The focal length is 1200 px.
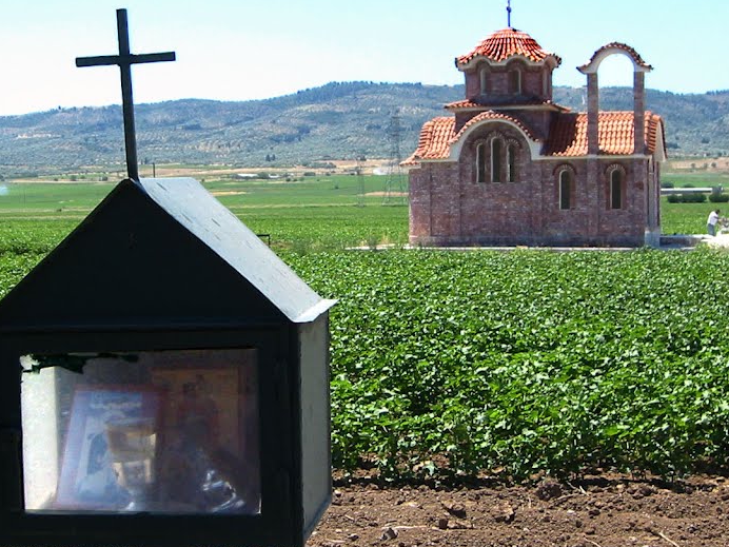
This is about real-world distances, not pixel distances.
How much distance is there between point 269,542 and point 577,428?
6.45 m

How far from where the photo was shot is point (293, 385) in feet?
11.6

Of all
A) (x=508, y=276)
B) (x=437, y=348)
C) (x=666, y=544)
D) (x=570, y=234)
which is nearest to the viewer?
(x=666, y=544)

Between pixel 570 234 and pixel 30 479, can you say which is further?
pixel 570 234

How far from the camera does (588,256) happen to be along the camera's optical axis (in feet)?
120

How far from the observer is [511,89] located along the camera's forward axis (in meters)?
45.2

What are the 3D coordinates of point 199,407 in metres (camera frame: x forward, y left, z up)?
(3.67, 0.50, -0.41)

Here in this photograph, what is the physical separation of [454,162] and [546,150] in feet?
11.3

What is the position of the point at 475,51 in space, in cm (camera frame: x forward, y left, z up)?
(4522, -419, 838)

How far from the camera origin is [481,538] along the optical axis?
7.99 meters

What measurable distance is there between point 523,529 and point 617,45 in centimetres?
3633

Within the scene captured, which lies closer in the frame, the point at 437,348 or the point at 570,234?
the point at 437,348

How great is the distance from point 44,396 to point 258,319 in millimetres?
756

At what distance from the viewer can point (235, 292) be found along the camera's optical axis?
3585 millimetres

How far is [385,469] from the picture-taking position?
9.69 metres

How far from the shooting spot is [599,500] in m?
8.97

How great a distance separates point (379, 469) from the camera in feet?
32.0

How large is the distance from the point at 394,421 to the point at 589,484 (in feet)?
5.39

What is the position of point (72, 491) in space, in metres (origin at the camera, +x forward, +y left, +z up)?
(3.70, 0.90, -0.67)

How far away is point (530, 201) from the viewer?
44499mm

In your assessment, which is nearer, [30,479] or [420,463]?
[30,479]

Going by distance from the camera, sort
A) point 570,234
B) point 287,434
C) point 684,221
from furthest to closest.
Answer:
point 684,221, point 570,234, point 287,434

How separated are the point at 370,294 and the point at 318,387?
1910 cm
